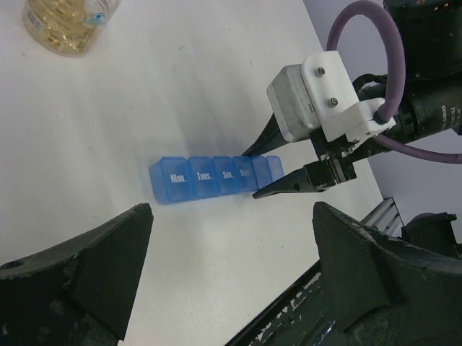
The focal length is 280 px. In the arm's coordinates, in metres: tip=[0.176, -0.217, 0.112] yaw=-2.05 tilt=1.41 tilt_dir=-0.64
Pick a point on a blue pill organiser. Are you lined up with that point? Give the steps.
Blue pill organiser: at (180, 179)
Where the gripper would land, going straight down: (135, 243)
Gap right in the image ≈ 0.021 m
Gap up in the image ≈ 0.053 m
Image right, in the arm's axes = (cos(yaw), sin(yaw)) = (cos(-2.05), sin(-2.05)) = (-0.461, -0.887)
Image up, in the arm's axes = (-sin(yaw), cos(yaw)) = (0.887, -0.461)
Move = gap right × image right + gap up × image up = 0.021 × (-0.461, -0.887) + 0.053 × (0.887, -0.461) = (0.037, -0.043) m
Target = tip + move = (0.176, -0.217) + (0.037, -0.043) = (0.213, -0.260) m
Distance to move = √(0.037² + (-0.043)²) = 0.057 m
Lined up (within 0.02 m)? 0.057 ≥ 0.02, so no
